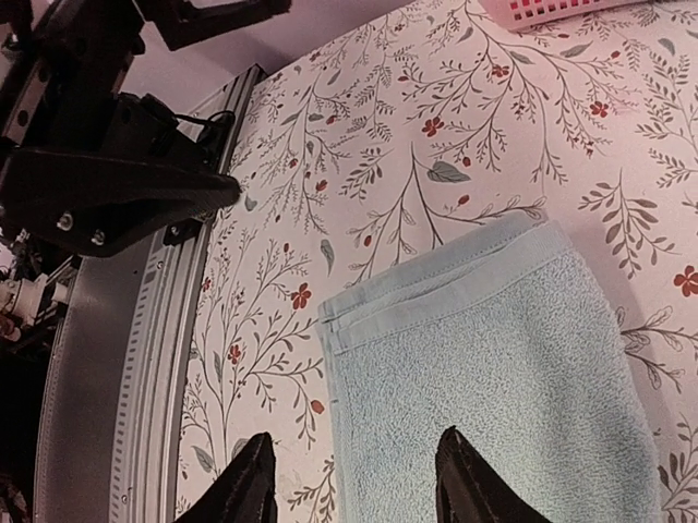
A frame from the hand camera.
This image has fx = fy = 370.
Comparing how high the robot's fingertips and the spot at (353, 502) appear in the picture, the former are higher.
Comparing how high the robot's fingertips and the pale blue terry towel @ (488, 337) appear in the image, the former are lower.
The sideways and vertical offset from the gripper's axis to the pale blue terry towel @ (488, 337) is 6.6 cm to the right and 2.1 cm down.
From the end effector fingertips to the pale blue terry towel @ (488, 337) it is 10.3 cm.
